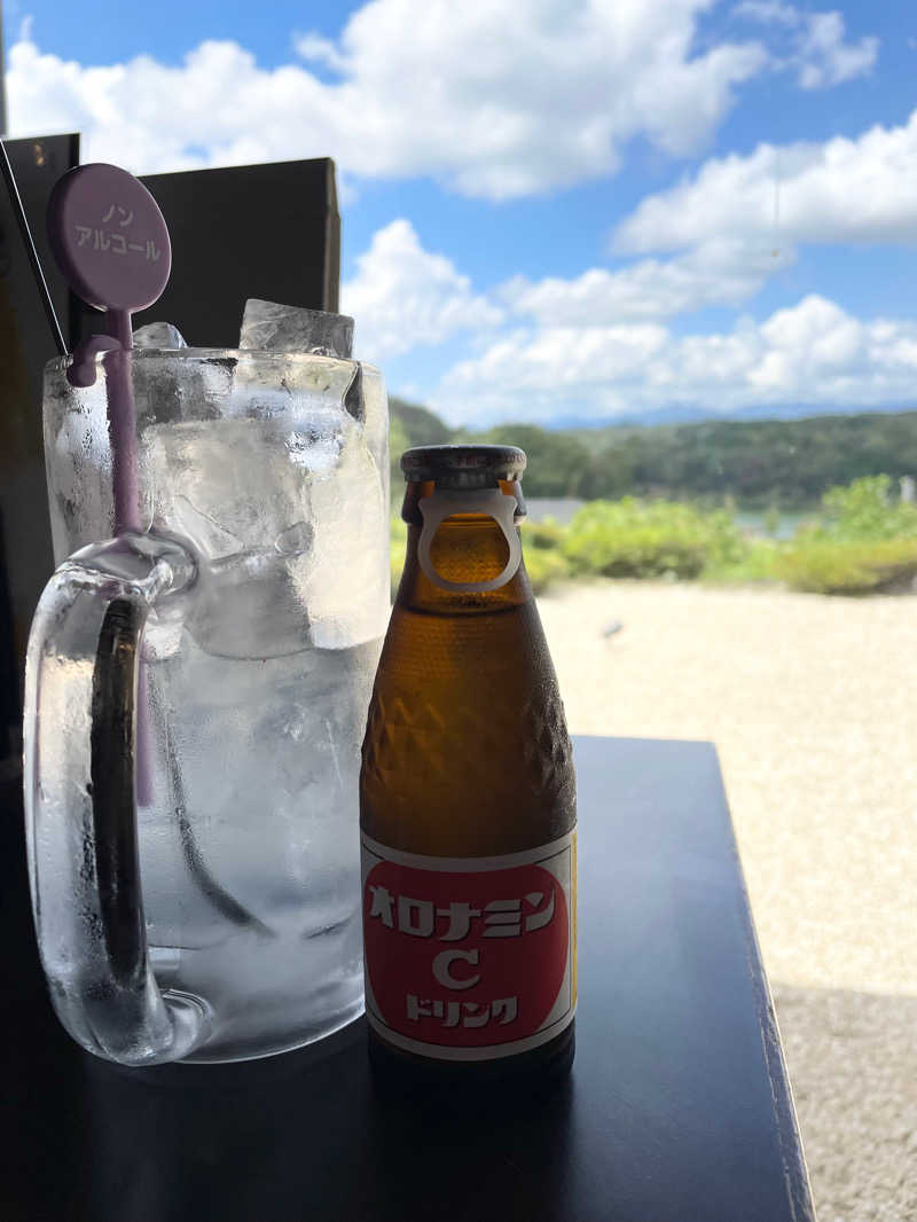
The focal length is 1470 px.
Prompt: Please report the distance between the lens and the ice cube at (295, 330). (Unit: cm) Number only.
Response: 36.4

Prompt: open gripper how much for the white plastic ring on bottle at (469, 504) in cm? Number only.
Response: 2.3

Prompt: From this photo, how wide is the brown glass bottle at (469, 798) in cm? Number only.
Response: 4.8

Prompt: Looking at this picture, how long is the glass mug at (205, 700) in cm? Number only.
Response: 15.9

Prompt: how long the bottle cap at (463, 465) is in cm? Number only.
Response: 2.7

